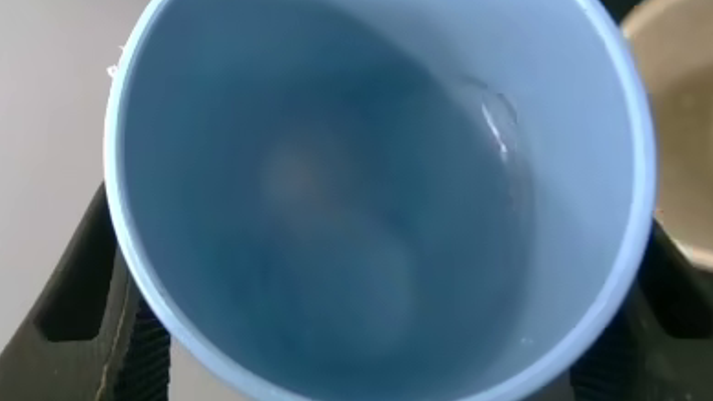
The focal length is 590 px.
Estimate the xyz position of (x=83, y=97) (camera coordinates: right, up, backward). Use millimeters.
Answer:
(-178, 67, -370)

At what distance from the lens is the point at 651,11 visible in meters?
0.176

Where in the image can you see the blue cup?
(378, 151)

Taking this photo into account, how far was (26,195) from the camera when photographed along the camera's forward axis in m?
0.331

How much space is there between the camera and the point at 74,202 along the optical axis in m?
0.349

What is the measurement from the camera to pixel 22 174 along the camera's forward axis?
332 mm

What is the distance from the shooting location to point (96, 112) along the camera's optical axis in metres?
0.373

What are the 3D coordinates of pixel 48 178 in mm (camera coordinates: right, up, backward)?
(-187, 13, -342)

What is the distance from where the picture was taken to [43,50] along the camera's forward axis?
35.8cm

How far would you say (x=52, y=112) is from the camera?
35.3 cm

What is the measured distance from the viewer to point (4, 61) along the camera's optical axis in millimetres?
340
